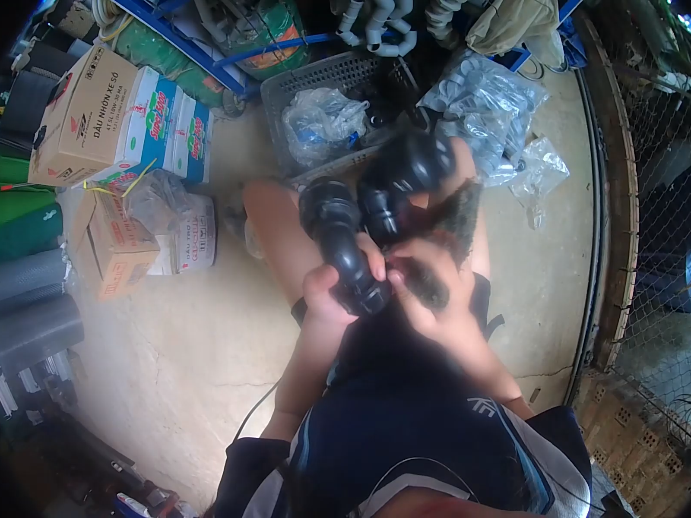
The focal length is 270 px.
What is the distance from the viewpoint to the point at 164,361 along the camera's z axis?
1147 millimetres

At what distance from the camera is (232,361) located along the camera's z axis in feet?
3.56

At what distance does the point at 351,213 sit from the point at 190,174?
3.162ft

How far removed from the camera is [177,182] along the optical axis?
2.409ft

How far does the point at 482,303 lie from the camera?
0.45 meters

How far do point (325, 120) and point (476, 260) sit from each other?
0.68 metres

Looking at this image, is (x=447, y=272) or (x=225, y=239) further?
(x=225, y=239)

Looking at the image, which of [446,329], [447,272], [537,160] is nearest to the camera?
[447,272]

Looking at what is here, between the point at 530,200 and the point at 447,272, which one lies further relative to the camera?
the point at 530,200

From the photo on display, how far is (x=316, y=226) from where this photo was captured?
0.665 ft

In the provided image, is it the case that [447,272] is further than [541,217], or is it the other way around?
[541,217]

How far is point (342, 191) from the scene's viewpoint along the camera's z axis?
0.703 ft

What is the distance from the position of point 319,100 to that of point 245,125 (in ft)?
1.27

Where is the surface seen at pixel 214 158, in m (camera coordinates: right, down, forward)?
(-0.587, -0.443, 1.019)

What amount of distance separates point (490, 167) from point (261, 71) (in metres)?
0.85

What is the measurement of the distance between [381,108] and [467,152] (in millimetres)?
475

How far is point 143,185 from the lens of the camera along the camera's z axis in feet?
2.14

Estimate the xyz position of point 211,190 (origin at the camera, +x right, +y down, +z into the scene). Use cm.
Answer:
(-58.1, -29.1, 101.5)

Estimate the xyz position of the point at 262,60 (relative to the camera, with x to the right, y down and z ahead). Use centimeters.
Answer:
(-30.1, -68.8, 70.4)

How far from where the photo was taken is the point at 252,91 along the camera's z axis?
3.019 ft

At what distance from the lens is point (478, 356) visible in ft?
0.85

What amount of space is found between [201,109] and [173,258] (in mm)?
645

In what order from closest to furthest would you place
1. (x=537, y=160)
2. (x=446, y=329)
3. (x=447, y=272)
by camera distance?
(x=447, y=272)
(x=446, y=329)
(x=537, y=160)
